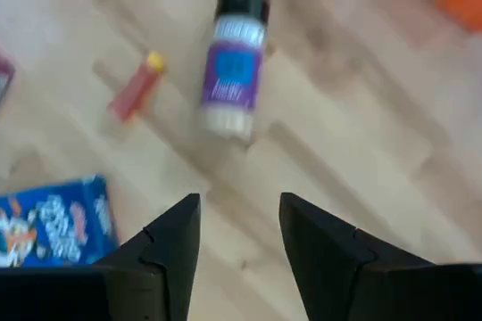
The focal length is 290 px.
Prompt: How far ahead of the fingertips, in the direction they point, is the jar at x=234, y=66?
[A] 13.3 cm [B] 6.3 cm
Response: A

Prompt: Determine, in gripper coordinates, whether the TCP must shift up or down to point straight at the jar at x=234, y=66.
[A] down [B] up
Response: B

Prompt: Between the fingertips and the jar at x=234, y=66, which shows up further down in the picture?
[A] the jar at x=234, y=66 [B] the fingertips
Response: B

